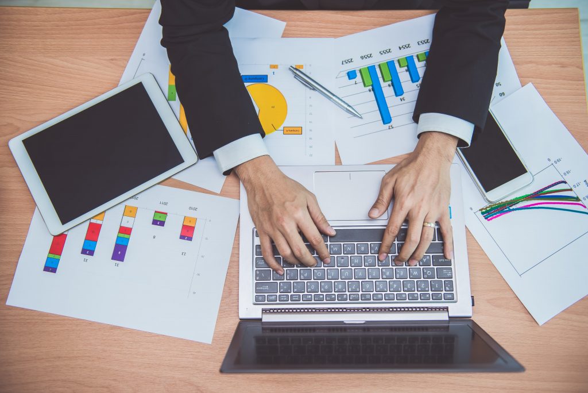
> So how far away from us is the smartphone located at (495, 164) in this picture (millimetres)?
642 millimetres
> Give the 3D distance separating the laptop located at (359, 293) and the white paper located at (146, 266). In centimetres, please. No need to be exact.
29 centimetres
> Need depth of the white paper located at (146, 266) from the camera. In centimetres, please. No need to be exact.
63 centimetres
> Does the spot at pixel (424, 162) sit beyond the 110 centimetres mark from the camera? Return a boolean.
false
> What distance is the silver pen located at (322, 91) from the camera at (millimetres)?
669 millimetres
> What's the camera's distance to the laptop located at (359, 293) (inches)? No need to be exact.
23 inches
